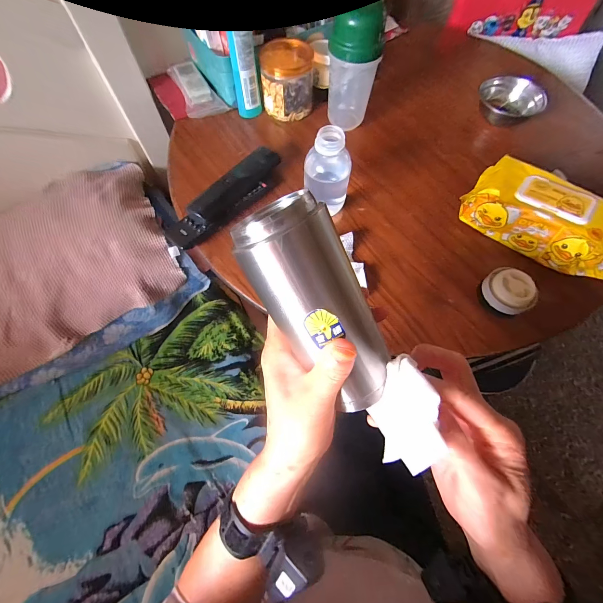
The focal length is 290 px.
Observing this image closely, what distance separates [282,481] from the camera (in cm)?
21.9

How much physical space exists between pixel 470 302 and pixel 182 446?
60.2 centimetres

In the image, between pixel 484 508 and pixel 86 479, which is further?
pixel 86 479

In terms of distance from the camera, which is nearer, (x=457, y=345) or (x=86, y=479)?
(x=457, y=345)

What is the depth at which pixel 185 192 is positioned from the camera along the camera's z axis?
0.50 meters

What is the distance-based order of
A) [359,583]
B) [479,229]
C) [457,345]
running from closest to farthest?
[359,583] → [457,345] → [479,229]

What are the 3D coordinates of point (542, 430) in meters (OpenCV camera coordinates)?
(0.852, 0.457, 1.020)

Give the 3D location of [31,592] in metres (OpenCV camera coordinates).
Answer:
(-0.457, 0.493, 0.488)

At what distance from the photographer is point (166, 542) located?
534mm

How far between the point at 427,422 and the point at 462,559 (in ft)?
0.54

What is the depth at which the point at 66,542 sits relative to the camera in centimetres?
52.1

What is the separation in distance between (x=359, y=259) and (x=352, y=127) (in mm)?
302

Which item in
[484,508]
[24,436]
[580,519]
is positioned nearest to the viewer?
[484,508]

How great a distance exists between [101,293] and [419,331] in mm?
602

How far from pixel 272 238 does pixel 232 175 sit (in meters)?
0.36

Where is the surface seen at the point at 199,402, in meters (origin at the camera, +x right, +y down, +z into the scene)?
(-0.222, 0.221, 0.628)

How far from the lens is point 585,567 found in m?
0.81

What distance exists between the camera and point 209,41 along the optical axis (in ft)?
1.70

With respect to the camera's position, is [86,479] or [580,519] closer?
[86,479]

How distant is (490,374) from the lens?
722 millimetres

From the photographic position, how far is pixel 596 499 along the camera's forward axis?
95.0 cm

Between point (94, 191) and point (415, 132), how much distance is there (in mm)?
684

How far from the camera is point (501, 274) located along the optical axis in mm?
401
